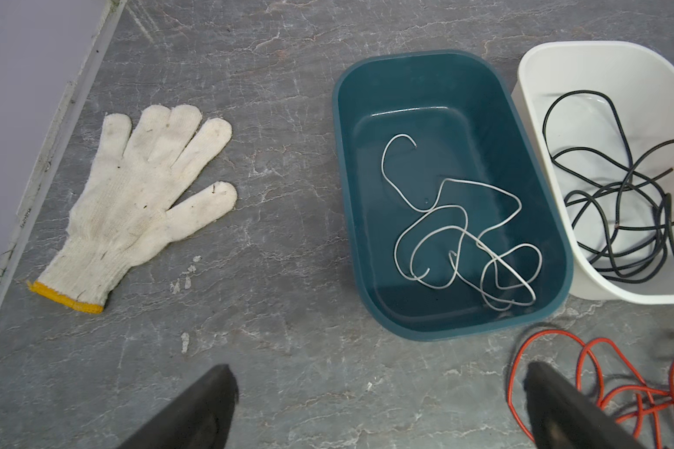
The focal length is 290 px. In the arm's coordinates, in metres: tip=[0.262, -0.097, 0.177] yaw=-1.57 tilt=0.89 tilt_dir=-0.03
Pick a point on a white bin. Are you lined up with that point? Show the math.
White bin: at (573, 65)
Where the gripper would land, going straight down: (362, 369)
Error right in the picture ~ 0.221 m
Error up in the picture ~ 0.273 m
Picture right, in the arm's axes = (cos(yaw), sin(yaw)) = (cos(-1.57), sin(-1.57)) = (0.001, -1.000)
Picture up, in the arm's axes = (-sin(yaw), cos(yaw)) = (1.000, 0.001)
Move = error right * picture right + error up * picture up = 0.221 * (0.001, -1.000) + 0.273 * (1.000, 0.001) = (0.273, -0.221) m
Target = tip + move = (0.262, -0.097) + (0.273, -0.221) = (0.535, -0.318) m
Distance to move = sqrt(0.273**2 + (-0.221)**2) = 0.351 m
Lined up (within 0.02 m)? 0.351 >= 0.02, so no
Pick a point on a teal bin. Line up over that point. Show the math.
Teal bin: at (434, 96)
Where the gripper would land, going straight down: (362, 369)
Error right in the picture ~ 0.076 m
Error up in the picture ~ 0.256 m
Picture right, in the arm's axes = (cos(yaw), sin(yaw)) = (cos(-1.57), sin(-1.57)) = (0.001, -1.000)
Picture up, in the arm's axes = (-sin(yaw), cos(yaw)) = (1.000, 0.001)
Move = error right * picture right + error up * picture up = 0.076 * (0.001, -1.000) + 0.256 * (1.000, 0.001) = (0.256, -0.076) m
Target = tip + move = (0.262, -0.097) + (0.256, -0.076) = (0.518, -0.173) m
Distance to move = sqrt(0.256**2 + (-0.076)**2) = 0.267 m
Lined up to begin with (within 0.02 m)? 0.267 >= 0.02, so no
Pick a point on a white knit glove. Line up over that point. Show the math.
White knit glove: at (123, 224)
Where the gripper would land, going straight down: (362, 369)
Error right in the picture ~ -0.226 m
Error up in the picture ~ 0.116 m
Picture right, in the arm's axes = (cos(yaw), sin(yaw)) = (cos(-1.57), sin(-1.57)) = (0.001, -1.000)
Picture up, in the arm's axes = (-sin(yaw), cos(yaw)) = (1.000, 0.001)
Move = error right * picture right + error up * picture up = -0.226 * (0.001, -1.000) + 0.116 * (1.000, 0.001) = (0.116, 0.226) m
Target = tip + move = (0.262, -0.097) + (0.116, 0.226) = (0.378, 0.129) m
Distance to move = sqrt(0.116**2 + 0.226**2) = 0.254 m
Lined up to begin with (within 0.02 m)? 0.254 >= 0.02, so no
